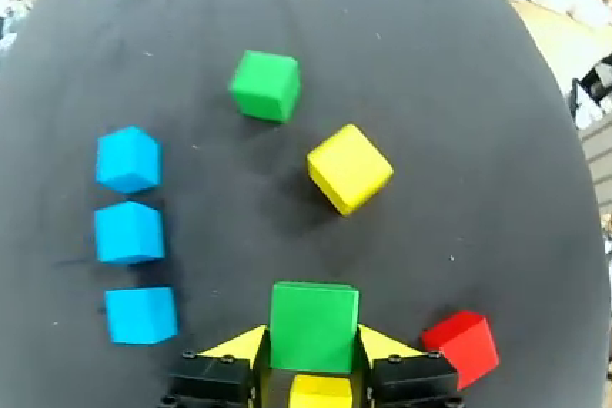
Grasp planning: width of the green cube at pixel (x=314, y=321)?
Roughly 3.2cm.
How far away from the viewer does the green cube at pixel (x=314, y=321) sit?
It's roughly 10.2cm from the lens.
